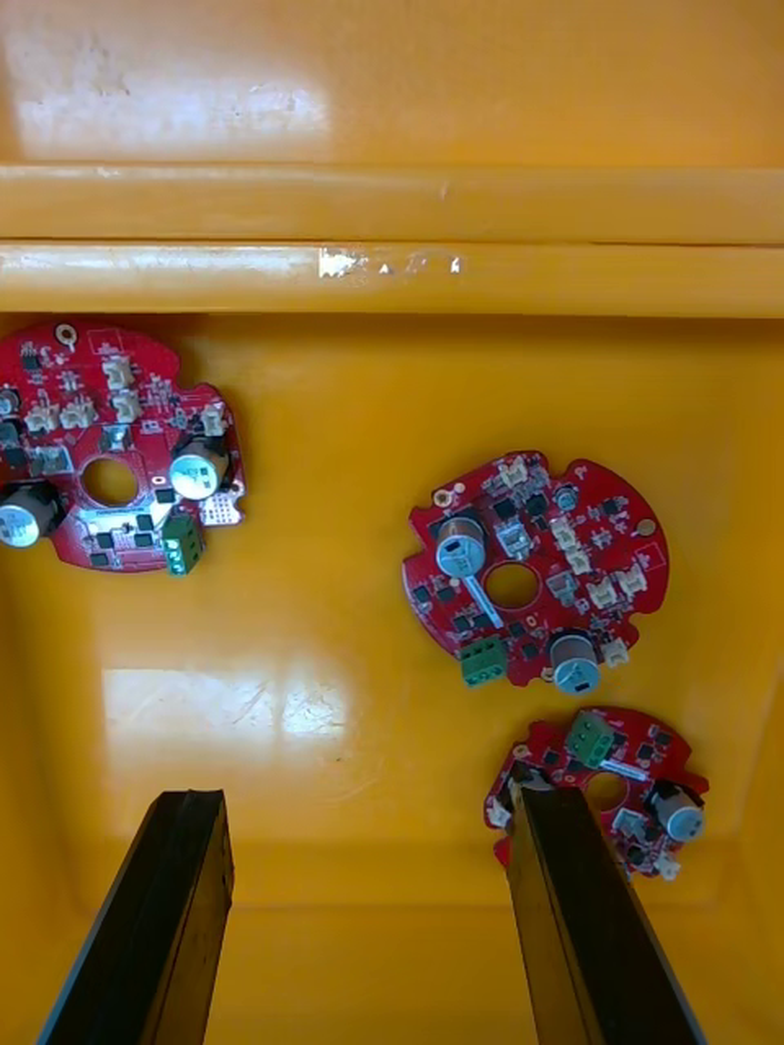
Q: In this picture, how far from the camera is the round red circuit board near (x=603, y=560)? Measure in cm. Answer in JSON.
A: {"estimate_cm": 22.2}
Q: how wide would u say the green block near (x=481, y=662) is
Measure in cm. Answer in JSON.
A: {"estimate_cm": 1.7}
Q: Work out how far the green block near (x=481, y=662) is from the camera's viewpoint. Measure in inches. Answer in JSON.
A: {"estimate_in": 9.2}
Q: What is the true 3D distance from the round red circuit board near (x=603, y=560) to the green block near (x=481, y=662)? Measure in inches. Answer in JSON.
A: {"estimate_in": 2.2}
